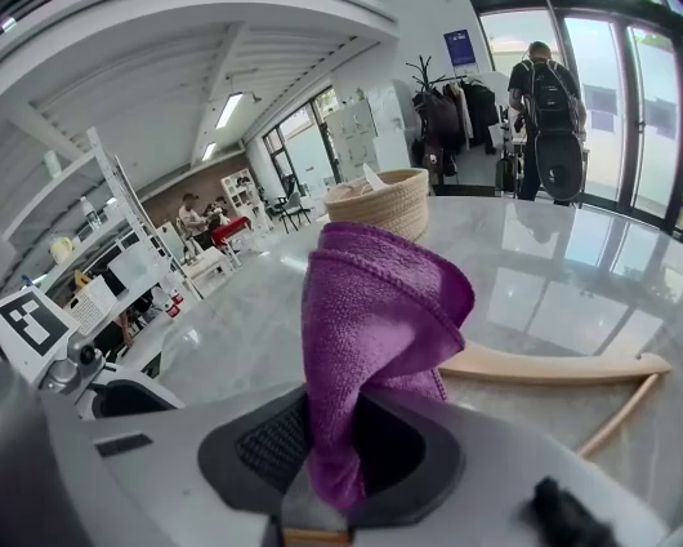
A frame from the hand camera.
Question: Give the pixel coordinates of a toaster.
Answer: No toaster in view, so I can't say.

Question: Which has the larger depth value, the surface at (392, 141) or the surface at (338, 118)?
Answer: The surface at (338, 118)

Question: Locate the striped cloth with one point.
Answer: I can't spot any striped cloth.

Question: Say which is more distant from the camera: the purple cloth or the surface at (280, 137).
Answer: The surface at (280, 137)

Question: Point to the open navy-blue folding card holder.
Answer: I can't tell, because I don't see any open navy-blue folding card holder.

